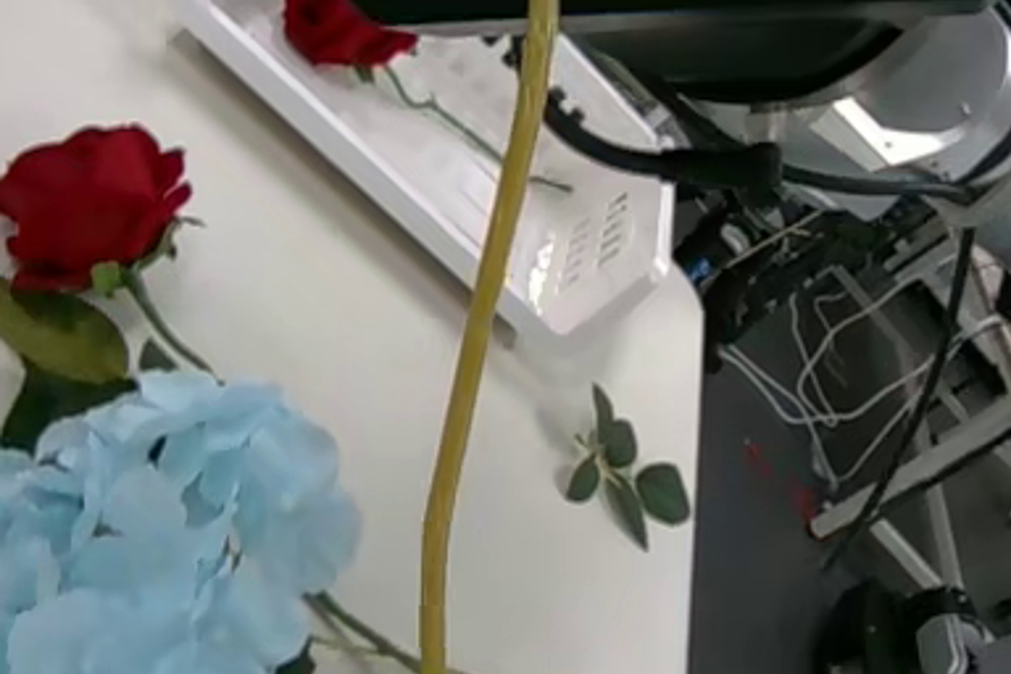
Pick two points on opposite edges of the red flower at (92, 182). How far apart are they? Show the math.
Physical size ≈ 5.8 cm
Endpoints: (83, 130), (106, 262)
Apparent size = √((106 − 83)² + (262 − 130)²) = 134 px
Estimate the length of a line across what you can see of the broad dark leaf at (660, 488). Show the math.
Physical size ≈ 4.7 cm
Endpoints: (654, 464), (671, 525)
Apparent size = √((671 − 654)² + (525 − 464)²) = 63 px
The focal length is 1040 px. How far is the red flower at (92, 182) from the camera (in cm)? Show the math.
Distance = focal length × physical size / apparent size = 1040 × 5.8 / 134 = 45.0 cm
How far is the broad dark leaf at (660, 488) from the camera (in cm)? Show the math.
Distance = focal length × physical size / apparent size = 1040 × 4.7 / 63 = 77.6 cm
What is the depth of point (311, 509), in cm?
37.5
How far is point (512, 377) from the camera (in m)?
0.723
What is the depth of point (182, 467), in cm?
37.0
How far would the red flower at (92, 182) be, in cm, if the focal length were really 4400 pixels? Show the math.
Distance = focal length × physical size / apparent size = 4400 × 5.8 / 134 = 190.4 cm
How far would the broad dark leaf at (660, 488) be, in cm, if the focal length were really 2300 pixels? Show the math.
Distance = focal length × physical size / apparent size = 2300 × 4.7 / 63 = 171.6 cm
